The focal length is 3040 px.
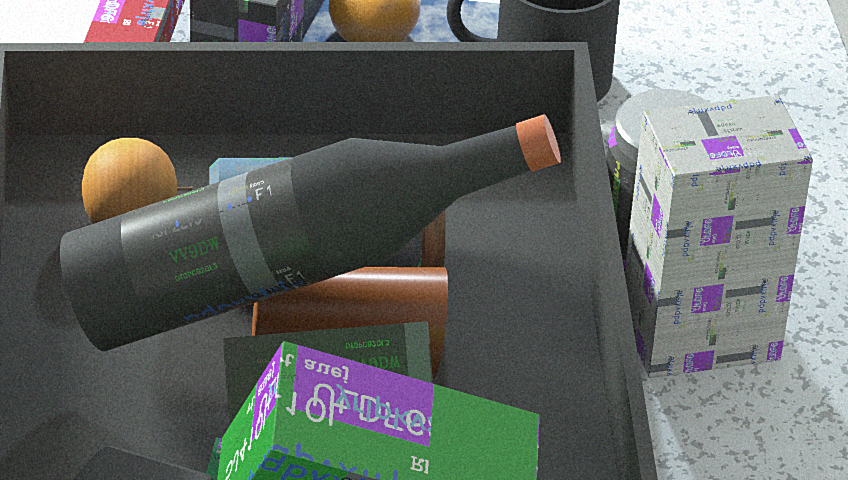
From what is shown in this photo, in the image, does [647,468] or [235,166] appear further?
[235,166]

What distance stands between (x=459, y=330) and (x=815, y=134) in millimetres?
330

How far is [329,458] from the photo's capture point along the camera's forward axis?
1597 millimetres

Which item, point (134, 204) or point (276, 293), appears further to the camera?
point (134, 204)

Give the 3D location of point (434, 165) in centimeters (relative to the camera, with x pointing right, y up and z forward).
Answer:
(0.6, 4.4, 179.3)

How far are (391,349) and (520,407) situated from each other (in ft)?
0.490

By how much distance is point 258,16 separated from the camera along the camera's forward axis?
6.835 ft

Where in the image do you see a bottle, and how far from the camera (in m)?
[278, 228], 1.791 m

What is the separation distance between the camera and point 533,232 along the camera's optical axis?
201.6 cm

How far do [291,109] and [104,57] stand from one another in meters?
0.133

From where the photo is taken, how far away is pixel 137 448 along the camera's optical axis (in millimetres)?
1847

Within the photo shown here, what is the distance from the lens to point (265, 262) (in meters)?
1.798

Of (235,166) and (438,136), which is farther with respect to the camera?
(438,136)

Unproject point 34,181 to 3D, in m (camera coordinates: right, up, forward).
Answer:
(-0.260, 0.039, 2.034)

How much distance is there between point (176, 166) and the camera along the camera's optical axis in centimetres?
205.2

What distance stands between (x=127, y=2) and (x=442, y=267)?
1.137ft

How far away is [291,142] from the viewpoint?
207.7 cm

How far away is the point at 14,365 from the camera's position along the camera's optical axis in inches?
74.72
